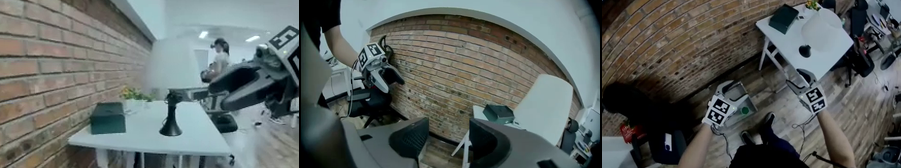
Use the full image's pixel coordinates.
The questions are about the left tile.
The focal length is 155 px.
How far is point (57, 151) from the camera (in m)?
0.535
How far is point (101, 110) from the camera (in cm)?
66.6
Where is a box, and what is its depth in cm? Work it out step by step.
Position in the image: (107, 120)
Endpoints: (90, 118), (125, 118)
Size in the image = 125 − 90 = 35 px
Actual size ≈ 14.2 cm
Depth = focal length × actual size / size in the image = 155 × 14.2 / 35 = 62.9 cm
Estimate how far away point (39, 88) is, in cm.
44.9
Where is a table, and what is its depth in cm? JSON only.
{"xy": [148, 141], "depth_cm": 57.1}
